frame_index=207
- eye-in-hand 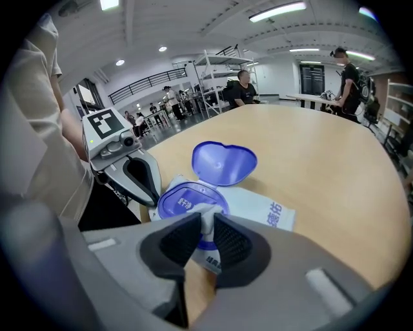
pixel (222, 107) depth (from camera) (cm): 237.6
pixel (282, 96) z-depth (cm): 455.3
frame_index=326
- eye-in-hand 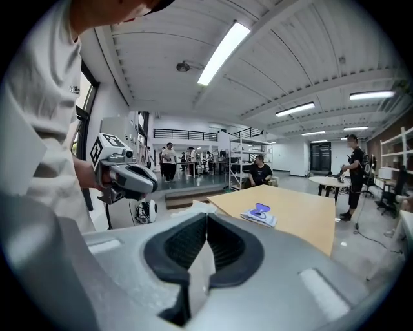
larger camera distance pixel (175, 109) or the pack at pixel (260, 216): pixel (175, 109)
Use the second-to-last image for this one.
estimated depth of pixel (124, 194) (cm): 13.1
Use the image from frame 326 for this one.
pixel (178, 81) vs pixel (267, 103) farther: pixel (267, 103)
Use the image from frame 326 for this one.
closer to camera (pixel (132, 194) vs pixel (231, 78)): pixel (132, 194)
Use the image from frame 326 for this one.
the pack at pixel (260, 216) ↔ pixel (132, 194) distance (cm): 67.1
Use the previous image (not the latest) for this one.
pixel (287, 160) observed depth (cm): 18.9
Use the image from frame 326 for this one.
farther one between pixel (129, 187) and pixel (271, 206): pixel (271, 206)
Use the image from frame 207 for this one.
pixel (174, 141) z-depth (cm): 49.2
